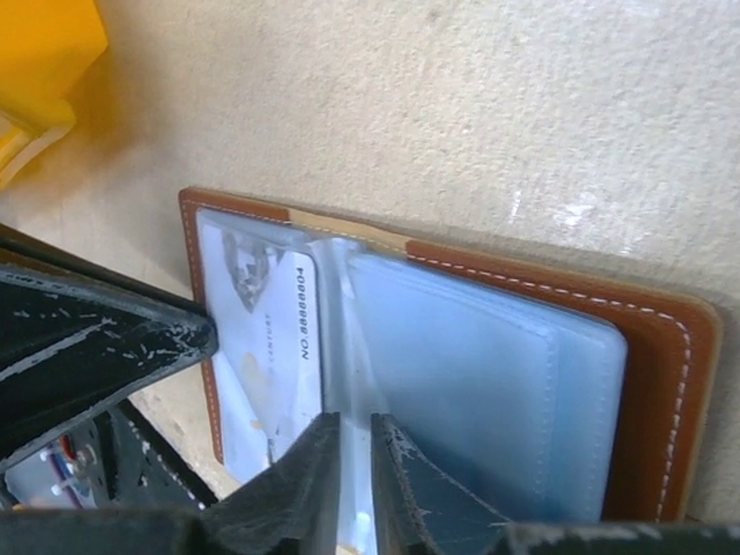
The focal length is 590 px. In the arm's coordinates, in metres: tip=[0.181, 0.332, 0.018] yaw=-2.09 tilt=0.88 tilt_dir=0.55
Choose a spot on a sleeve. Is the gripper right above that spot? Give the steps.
Sleeve: at (345, 334)
Where the gripper would land: (360, 429)
Error right in the image ≈ -0.006 m
Error up in the image ≈ 0.024 m
Image right, in the arm's axes = (cos(yaw), sin(yaw)) = (cos(-2.09), sin(-2.09)) = (-0.496, -0.868)
Image up, in the arm's axes = (-sin(yaw), cos(yaw)) = (0.868, -0.496)
Move = error right × image right + error up × image up = -0.006 × (-0.496, -0.868) + 0.024 × (0.868, -0.496) = (0.024, -0.007) m
Goal = tip + move = (0.181, 0.332) + (0.024, -0.007) = (0.205, 0.325) m
Distance to move = √(0.024² + (-0.007)²) = 0.025 m
Lined up (within 0.02 m)? 0.025 ≥ 0.02, so no
